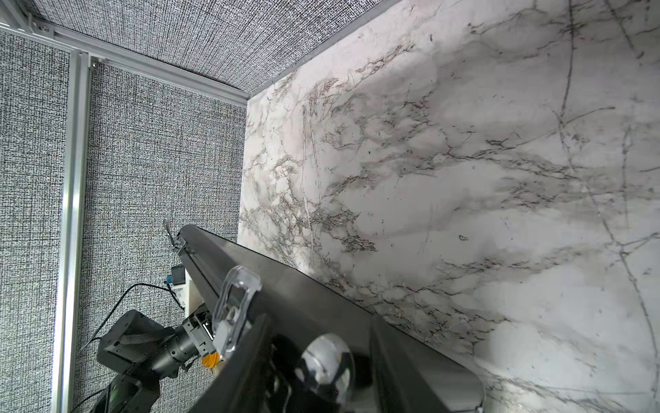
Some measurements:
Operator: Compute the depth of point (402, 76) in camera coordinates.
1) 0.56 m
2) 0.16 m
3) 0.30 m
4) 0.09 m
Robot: 3
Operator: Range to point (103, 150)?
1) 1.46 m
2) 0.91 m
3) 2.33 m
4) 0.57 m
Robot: 4
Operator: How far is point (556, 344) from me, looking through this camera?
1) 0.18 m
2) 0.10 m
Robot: 1
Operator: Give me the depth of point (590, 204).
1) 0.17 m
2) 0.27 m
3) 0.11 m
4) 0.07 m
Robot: 1
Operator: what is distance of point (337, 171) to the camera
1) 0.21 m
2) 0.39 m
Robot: 2
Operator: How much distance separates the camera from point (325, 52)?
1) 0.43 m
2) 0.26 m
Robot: 1
